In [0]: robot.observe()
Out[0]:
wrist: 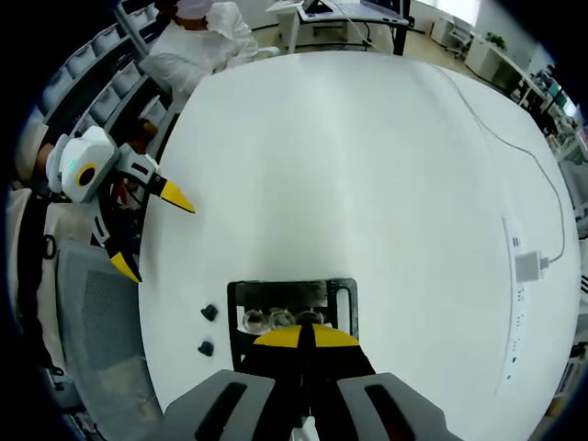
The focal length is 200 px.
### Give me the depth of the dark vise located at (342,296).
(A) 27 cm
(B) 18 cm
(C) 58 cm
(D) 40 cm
B

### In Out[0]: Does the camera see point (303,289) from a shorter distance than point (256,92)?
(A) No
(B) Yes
B

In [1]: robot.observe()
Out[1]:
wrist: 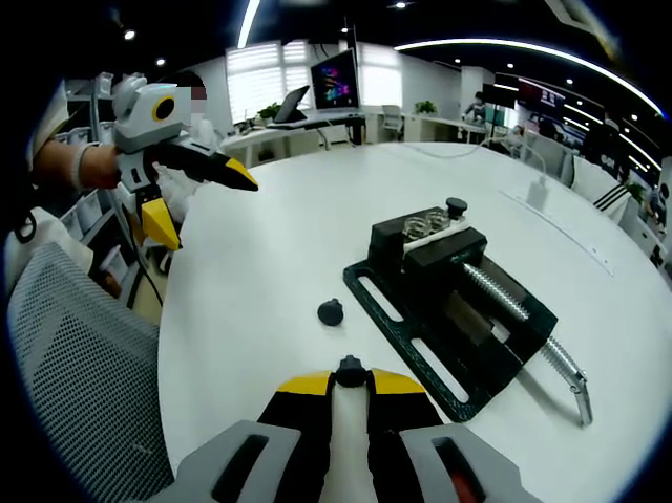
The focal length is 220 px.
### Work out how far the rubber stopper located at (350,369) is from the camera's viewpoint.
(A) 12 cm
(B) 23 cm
A

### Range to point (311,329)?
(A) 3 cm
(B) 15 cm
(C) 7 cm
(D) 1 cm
B

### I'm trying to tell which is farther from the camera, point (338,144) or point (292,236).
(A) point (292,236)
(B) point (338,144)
B

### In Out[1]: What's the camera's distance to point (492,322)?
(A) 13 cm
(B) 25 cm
A

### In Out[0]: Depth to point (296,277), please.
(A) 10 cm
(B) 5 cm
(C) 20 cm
C

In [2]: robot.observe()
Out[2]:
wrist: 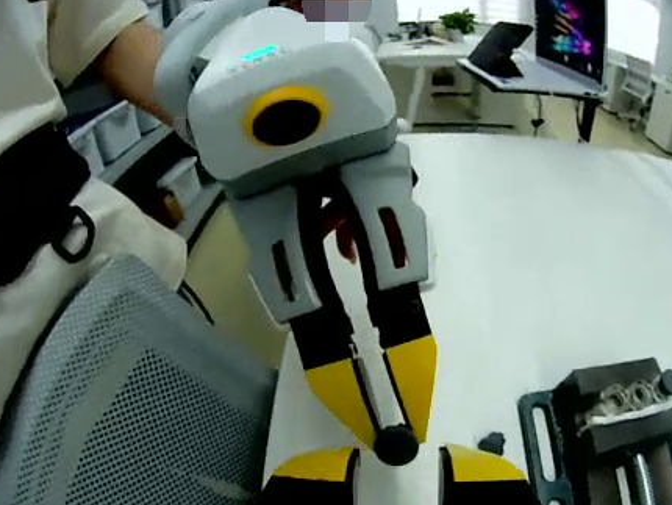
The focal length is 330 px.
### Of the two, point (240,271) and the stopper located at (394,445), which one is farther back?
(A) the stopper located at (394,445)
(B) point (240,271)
B

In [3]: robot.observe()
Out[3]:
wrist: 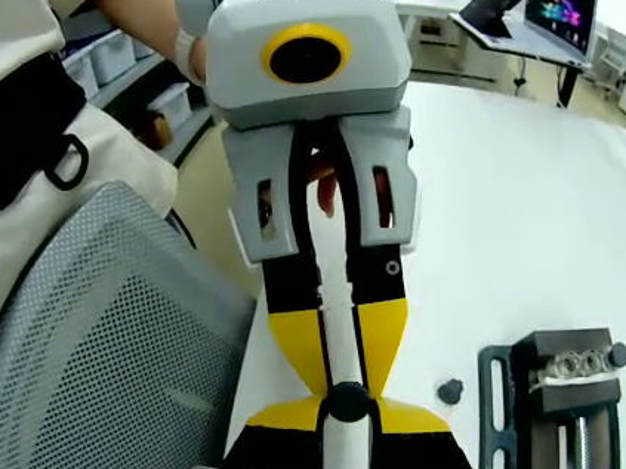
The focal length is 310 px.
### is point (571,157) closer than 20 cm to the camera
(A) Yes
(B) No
B

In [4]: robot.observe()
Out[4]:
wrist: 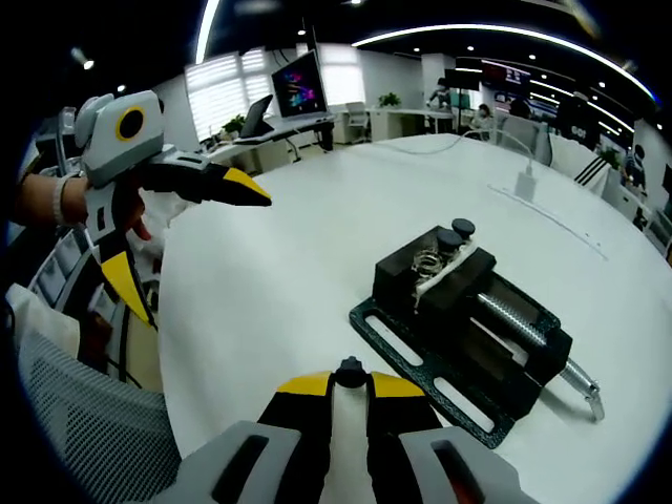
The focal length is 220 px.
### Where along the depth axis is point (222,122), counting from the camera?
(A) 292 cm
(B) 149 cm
A

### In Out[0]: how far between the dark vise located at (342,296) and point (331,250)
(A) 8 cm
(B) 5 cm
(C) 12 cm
B

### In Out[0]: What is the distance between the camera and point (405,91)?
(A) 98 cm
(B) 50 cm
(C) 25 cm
C

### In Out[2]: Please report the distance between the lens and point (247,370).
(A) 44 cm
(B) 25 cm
B

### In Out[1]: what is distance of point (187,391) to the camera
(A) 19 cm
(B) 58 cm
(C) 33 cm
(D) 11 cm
D

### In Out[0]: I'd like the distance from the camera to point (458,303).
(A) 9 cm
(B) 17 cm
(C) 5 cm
B

